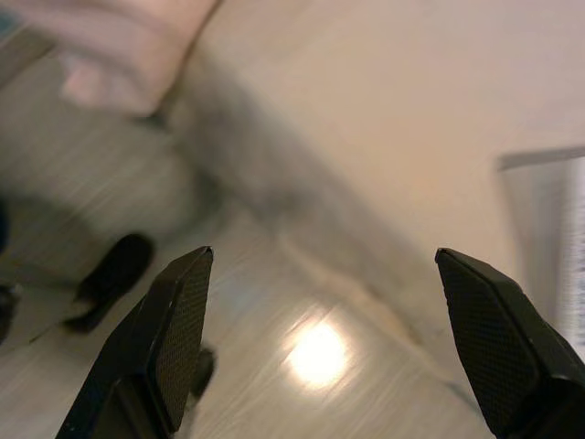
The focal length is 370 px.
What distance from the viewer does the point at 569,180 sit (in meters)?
0.240

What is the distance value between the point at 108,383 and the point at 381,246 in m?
0.245

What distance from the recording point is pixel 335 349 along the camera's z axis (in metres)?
0.695

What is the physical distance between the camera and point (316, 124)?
0.276 metres

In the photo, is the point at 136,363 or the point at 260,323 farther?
the point at 260,323

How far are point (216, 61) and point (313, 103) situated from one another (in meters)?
0.082

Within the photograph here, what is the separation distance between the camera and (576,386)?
0.063m

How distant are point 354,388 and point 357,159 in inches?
21.92

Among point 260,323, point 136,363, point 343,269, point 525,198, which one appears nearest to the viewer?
point 136,363

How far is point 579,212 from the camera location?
9.09 inches

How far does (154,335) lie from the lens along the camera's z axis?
72mm

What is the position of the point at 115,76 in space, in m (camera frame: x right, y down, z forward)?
(-0.140, -0.107, 0.288)

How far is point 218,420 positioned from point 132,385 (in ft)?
2.347

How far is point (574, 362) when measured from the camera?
0.218 ft

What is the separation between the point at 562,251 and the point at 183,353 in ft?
0.834

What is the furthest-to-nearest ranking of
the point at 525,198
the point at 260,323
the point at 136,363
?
the point at 260,323 → the point at 525,198 → the point at 136,363

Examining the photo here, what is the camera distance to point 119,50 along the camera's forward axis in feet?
0.814

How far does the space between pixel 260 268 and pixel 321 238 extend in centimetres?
36.5

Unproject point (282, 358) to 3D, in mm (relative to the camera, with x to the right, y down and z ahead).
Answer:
(-19, 274, 688)

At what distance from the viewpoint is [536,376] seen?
0.218ft

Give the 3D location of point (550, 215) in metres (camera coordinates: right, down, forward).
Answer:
(0.174, 0.002, 0.247)

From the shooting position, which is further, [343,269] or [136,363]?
[343,269]

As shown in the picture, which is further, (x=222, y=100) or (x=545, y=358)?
(x=222, y=100)
